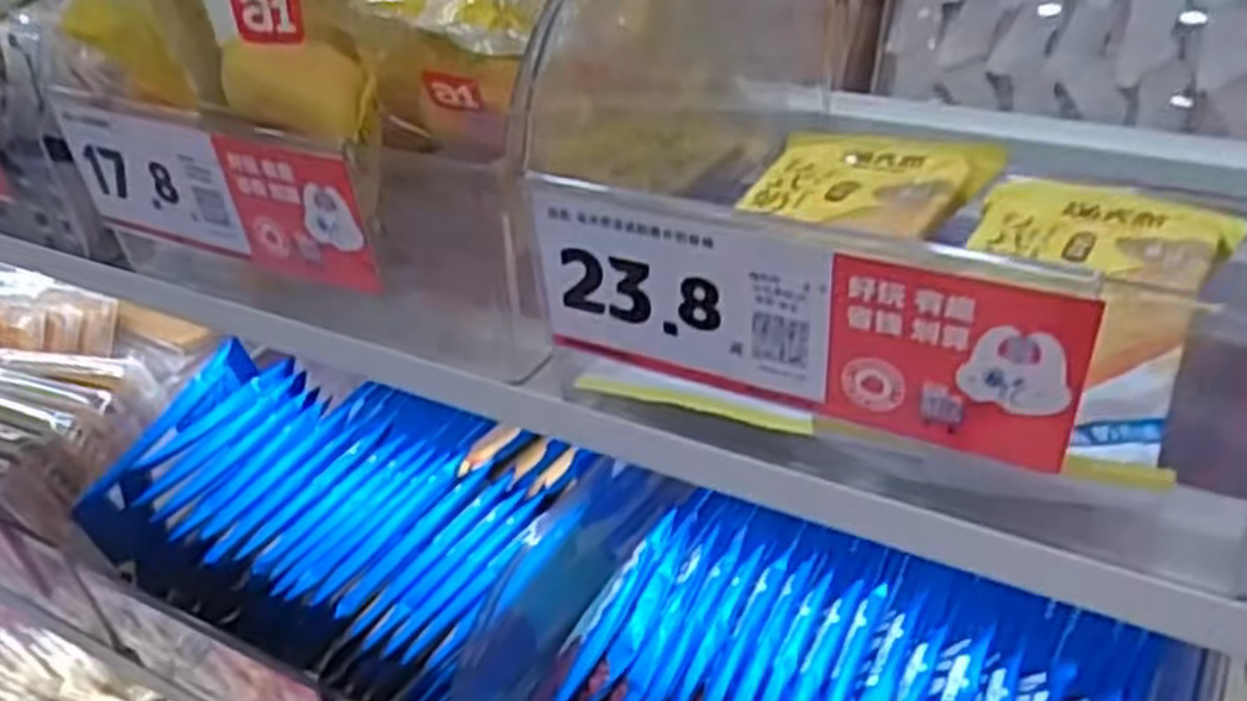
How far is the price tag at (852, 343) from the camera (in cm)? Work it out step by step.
Opposite edges: (541, 267), (1085, 387)
True span ≈ 16.7 cm
Span in the image = √((1085 − 541)² + (387 − 267)²) = 557 px
Focal length ≈ 1060 px
Distance = focal length × true span ÷ span in the image = 1060 × 16.7 ÷ 557 = 31.8 cm
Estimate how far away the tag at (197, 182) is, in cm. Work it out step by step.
Opposite edges: (69, 150), (369, 228)
True span ≈ 12.8 cm
Span in the image = √((369 − 69)² + (228 − 150)²) = 310 px
Distance = focal length × true span ÷ span in the image = 1060 × 12.8 ÷ 310 = 43.8 cm
